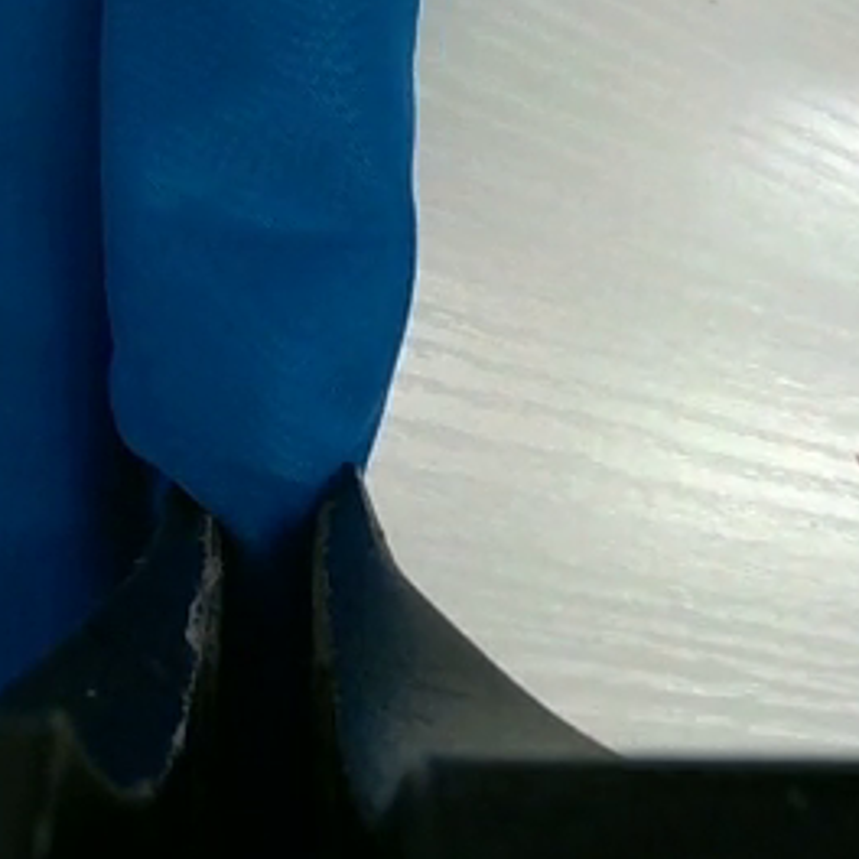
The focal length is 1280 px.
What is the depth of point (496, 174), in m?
0.180
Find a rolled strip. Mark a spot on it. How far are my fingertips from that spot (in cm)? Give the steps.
Where the fingertips would meet: at (267, 497), depth ≈ 14.9 cm
Rolled strip: at (271, 40), depth ≈ 14.1 cm
Ahead = object depth − fingertip depth = 14.1 − 14.9 = -0.8 cm
Right of the fingertips ≈ 0.1 cm
Down from the fingertips ≈ -5.1 cm
Total distance = √(ahead² + right² + down²) = √((-0.8)² + 0.1² + (-5.1)²) = 5.2 cm
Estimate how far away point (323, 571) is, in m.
0.114
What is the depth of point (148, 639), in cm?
9.8
